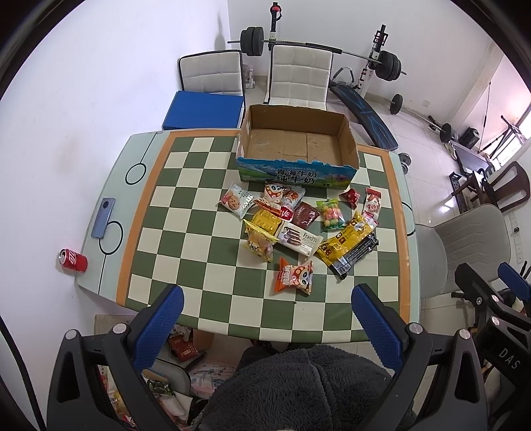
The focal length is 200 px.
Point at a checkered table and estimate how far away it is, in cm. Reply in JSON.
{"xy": [186, 245], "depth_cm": 51.1}
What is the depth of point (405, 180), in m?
0.603
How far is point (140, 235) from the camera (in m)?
0.520
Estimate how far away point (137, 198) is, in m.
0.568
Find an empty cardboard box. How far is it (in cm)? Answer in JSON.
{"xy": [297, 146], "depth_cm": 62.9}
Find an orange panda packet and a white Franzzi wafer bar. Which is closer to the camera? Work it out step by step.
Orange panda packet: at (293, 276), depth ≈ 44.7 cm
White Franzzi wafer bar: at (299, 236), depth ≈ 49.2 cm
Comparison: 44.7 < 49.2
Closer to the camera: orange panda packet
